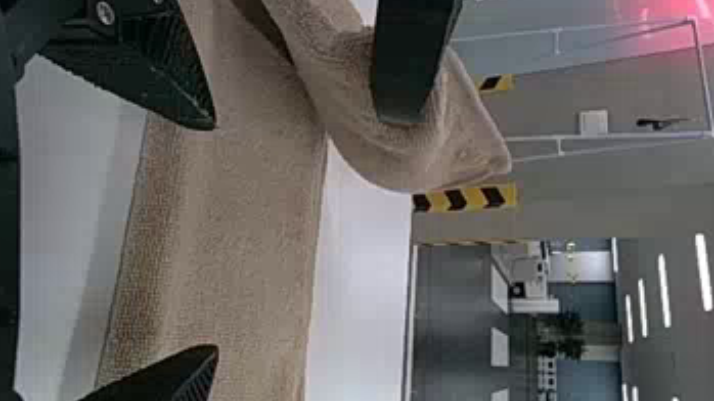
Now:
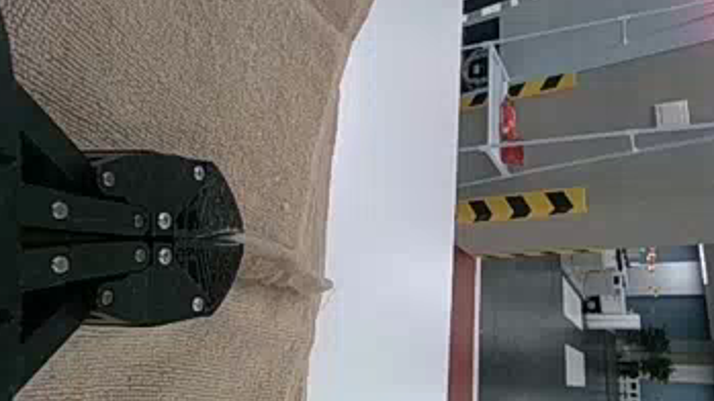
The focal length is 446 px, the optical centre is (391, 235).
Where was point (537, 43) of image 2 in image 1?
[478, 45]
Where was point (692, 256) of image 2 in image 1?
[606, 246]
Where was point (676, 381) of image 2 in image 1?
[586, 360]
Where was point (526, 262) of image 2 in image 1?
[460, 250]
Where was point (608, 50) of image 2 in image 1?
[542, 57]
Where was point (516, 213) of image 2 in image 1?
[453, 206]
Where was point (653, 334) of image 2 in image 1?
[570, 317]
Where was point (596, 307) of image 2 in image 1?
[521, 293]
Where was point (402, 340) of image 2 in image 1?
[370, 331]
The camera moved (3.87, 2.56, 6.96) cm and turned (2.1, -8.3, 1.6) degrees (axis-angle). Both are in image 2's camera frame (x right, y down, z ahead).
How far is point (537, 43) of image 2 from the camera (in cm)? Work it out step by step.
In image 1: (478, 45)
Lens distortion: small
Corrected for the turn = (478, 45) rotated by (-2.1, 8.3, -1.6) degrees = (540, 54)
Disparity in y = 54 - 43 = 11 px
Pixels from centre = 54 - 235 = -181 px
Depth = (focal length · move down - pixels from centre · move ahead) / disparity = (446 · 2.56 - (-181) · 6.96) / 11 = (1141.76 - (-1259.76)) / 11 = 2401.52 / 11 = 218.3 cm
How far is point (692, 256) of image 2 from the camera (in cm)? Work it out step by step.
In image 1: (606, 246)
Lens distortion: small
Corrected for the turn = (606, 246) rotated by (-2.1, 8.3, -1.6) degrees = (693, 257)
Disparity in x = 693 - 692 = 1 px, too small to triangulate
Depth by eye ≈ 1116.3 cm
